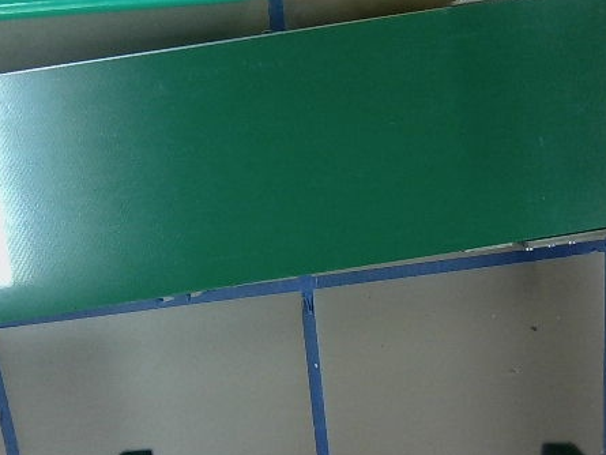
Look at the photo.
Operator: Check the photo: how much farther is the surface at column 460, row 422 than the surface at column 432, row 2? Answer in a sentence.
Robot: It's 7.3 centimeters deeper.
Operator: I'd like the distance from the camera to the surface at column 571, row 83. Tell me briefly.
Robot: Close to 38.9 centimeters.
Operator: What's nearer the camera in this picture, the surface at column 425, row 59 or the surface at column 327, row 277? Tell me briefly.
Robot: The surface at column 425, row 59, I think.
